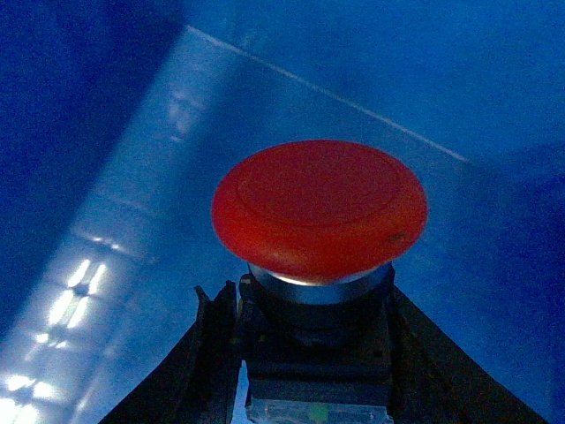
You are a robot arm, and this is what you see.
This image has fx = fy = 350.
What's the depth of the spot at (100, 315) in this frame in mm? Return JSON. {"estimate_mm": 182}
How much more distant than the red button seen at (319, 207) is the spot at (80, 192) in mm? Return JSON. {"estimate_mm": 130}
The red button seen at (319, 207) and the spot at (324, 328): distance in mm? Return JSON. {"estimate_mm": 26}
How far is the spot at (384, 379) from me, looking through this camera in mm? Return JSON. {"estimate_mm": 75}
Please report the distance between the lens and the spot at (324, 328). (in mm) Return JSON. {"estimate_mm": 72}
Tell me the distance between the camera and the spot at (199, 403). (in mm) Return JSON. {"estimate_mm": 64}
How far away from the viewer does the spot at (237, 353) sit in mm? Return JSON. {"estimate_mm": 74}
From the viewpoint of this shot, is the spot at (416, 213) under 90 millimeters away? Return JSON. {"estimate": true}
